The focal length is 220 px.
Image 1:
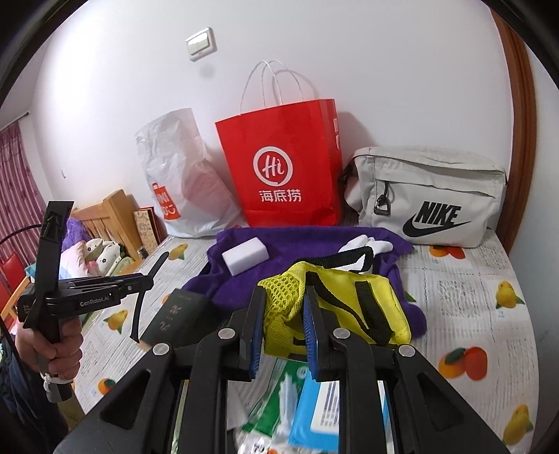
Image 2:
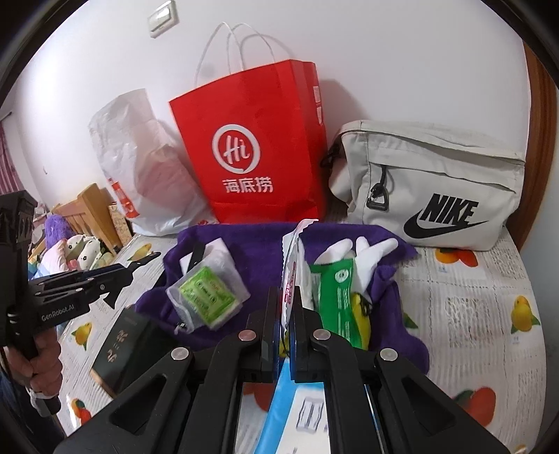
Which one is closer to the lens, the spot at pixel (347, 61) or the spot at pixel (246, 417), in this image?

Of the spot at pixel (347, 61) and the spot at pixel (246, 417), the one in front from the camera's view is the spot at pixel (246, 417).

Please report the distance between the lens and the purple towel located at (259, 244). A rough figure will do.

Along the camera's viewing axis, the purple towel located at (259, 244) is 356 millimeters out.

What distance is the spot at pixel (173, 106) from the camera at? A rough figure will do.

In camera coordinates, the spot at pixel (173, 106) has a depth of 286 millimeters.

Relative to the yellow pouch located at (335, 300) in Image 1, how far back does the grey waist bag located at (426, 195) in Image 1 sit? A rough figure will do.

The range offset of the grey waist bag located at (426, 195) in Image 1 beyond the yellow pouch located at (335, 300) in Image 1 is 194 millimeters.

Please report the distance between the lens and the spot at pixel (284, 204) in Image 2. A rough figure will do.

Measured from the camera, the spot at pixel (284, 204) in Image 2 is 351 millimeters away.

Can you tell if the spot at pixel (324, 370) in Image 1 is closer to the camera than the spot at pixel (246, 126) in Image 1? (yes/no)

Yes.

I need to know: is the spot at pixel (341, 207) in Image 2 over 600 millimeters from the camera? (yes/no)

No.

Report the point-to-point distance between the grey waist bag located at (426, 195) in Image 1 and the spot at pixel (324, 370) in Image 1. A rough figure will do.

The distance of the grey waist bag located at (426, 195) in Image 1 from the spot at pixel (324, 370) in Image 1 is about 369 millimeters.

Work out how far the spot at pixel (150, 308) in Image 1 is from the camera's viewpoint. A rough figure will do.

From where the picture was taken, the spot at pixel (150, 308) in Image 1 is about 368 millimeters away.

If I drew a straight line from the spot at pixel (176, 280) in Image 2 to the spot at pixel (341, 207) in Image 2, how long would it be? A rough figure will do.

A straight line from the spot at pixel (176, 280) in Image 2 to the spot at pixel (341, 207) in Image 2 would be 324 millimeters long.

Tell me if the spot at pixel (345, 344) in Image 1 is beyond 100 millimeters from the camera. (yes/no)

No.

